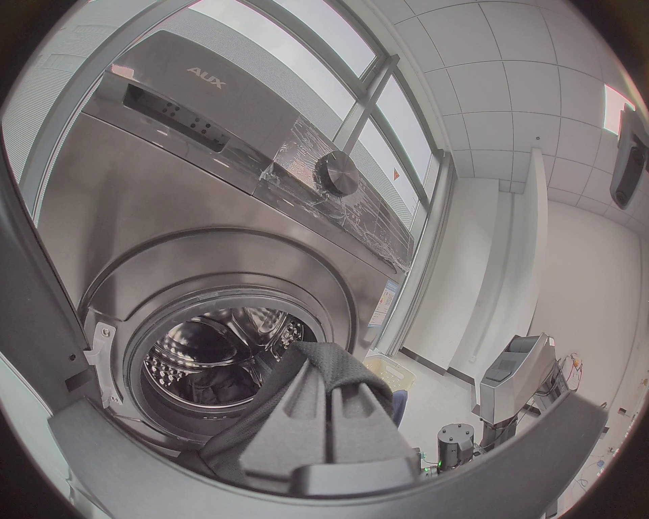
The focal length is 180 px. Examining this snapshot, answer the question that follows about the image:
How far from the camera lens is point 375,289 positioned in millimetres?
334

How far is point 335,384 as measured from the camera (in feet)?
0.203

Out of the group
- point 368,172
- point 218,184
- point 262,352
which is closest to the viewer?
point 218,184

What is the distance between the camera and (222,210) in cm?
14.8

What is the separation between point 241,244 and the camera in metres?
0.176

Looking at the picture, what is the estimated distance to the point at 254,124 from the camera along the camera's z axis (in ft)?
0.446

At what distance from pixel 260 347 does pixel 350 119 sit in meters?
1.462

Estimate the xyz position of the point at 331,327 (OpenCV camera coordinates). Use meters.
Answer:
(0.012, 0.123, 0.301)

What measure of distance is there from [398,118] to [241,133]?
77.99 inches

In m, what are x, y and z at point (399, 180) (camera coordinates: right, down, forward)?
(0.782, -0.814, 1.635)

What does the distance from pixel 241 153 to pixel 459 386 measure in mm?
2644

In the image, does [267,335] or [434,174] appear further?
[434,174]

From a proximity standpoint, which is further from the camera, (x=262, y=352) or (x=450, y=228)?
(x=450, y=228)

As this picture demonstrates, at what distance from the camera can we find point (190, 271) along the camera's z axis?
0.149 metres

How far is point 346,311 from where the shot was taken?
12.34 inches

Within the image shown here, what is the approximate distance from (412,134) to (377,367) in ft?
7.480

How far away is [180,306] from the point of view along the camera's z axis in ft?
0.469
